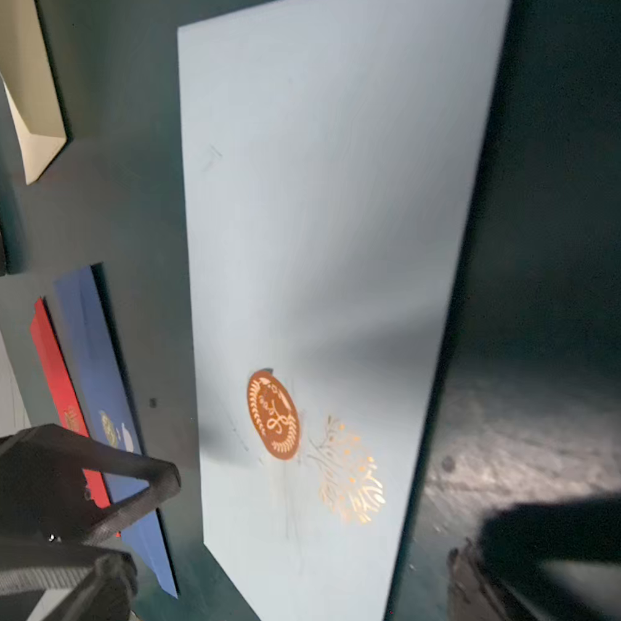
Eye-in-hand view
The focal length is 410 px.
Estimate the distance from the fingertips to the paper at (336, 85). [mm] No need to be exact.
109 mm
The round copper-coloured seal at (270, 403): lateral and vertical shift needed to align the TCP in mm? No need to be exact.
left by 4 mm, up by 4 mm
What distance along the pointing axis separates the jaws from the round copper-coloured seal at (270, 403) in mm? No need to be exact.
63 mm
